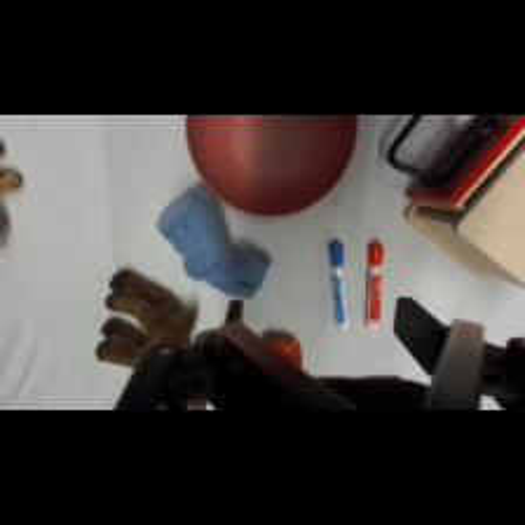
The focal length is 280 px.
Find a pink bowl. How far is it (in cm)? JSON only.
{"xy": [258, 165], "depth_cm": 34.9}
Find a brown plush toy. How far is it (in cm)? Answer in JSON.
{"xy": [160, 315], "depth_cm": 36.0}
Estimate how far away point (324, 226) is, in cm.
37.3
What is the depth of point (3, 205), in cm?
36.6
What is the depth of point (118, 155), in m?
0.350
